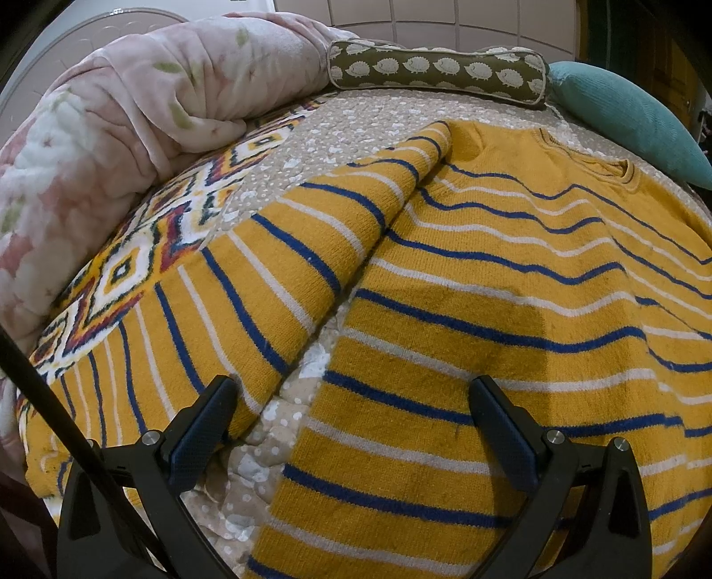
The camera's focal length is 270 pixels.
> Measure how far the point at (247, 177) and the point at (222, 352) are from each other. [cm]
~18.2 cm
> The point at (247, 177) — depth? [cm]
22.2 cm or so.
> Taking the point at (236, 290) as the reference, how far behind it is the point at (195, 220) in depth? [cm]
The point at (195, 220) sits 7.4 cm further back.
